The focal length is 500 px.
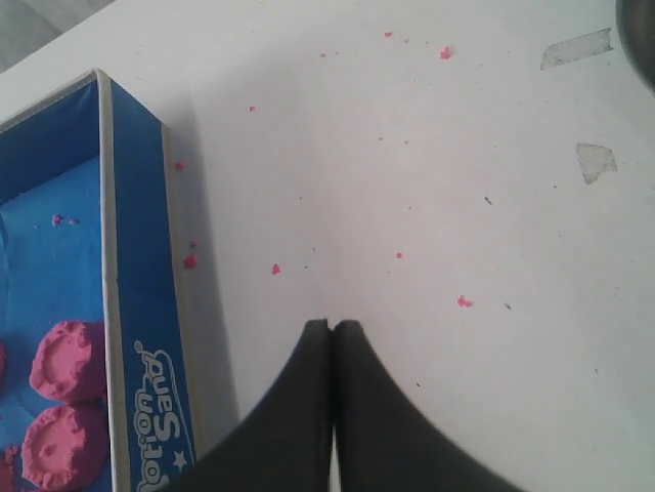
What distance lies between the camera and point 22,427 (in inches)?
16.83

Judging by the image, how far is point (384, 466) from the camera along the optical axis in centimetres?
6.4

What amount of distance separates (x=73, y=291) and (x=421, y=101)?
0.352 m

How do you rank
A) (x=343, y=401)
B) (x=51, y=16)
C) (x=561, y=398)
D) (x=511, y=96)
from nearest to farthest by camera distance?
(x=343, y=401), (x=561, y=398), (x=511, y=96), (x=51, y=16)

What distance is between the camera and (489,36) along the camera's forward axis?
416mm

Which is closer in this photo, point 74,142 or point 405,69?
point 405,69

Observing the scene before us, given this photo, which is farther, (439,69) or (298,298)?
(439,69)

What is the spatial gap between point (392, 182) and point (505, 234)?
93 millimetres

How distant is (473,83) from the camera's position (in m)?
0.404

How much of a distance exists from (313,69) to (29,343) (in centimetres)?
36.0

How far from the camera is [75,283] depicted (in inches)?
18.35

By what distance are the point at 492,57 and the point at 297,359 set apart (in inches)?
14.76

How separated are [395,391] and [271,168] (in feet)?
1.212

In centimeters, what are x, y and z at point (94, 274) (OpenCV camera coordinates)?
(-21.0, 4.7, 46.2)

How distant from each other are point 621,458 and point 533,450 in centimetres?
4.5

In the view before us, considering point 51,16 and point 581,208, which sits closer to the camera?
point 581,208

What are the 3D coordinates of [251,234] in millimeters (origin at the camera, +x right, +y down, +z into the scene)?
(-63, 10, 421)

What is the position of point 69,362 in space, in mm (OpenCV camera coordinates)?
(-204, 111, 405)

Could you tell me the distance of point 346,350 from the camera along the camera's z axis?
99 millimetres

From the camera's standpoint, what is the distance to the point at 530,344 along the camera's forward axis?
31.6 cm

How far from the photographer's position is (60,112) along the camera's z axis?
449mm

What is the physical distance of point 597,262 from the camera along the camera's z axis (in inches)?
12.67

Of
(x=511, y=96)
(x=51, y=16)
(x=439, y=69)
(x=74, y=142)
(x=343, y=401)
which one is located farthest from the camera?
(x=51, y=16)
